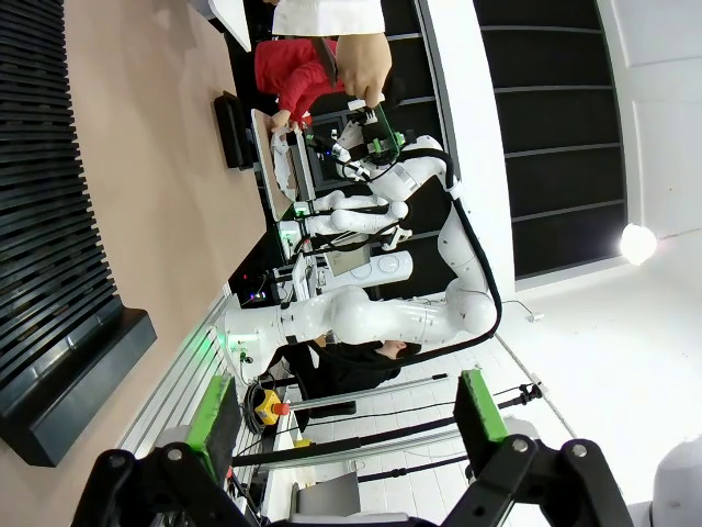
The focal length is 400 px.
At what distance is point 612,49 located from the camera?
13.586 ft

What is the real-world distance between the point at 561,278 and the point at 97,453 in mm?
5943

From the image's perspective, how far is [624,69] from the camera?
13.379 feet

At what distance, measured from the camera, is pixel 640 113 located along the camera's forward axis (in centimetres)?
412.7

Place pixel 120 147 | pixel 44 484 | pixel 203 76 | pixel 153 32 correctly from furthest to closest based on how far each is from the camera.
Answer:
pixel 203 76, pixel 153 32, pixel 120 147, pixel 44 484

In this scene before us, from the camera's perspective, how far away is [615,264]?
204.53 inches

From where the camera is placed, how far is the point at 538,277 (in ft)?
17.198

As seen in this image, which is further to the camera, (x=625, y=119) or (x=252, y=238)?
(x=625, y=119)

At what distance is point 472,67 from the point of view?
165.19 inches

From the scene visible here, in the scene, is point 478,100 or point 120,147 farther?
point 478,100

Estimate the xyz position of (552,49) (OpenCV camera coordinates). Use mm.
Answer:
(2668, -2903, 4228)

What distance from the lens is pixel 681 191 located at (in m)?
3.805

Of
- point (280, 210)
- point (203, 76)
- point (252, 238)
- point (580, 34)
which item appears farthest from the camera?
point (580, 34)

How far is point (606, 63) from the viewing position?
4.290 metres

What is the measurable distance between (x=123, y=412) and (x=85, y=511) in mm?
288

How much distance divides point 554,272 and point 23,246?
19.460 feet

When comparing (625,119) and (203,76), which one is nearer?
(203,76)

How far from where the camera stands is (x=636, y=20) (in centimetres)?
344.0

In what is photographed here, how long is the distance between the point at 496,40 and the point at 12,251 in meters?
5.321

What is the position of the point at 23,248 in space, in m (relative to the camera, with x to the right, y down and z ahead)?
(-0.214, -0.014, 0.197)

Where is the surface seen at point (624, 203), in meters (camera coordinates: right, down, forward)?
(4.172, -1.002, 5.000)

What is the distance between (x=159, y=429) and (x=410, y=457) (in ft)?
9.228

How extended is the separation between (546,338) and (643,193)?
2.775m
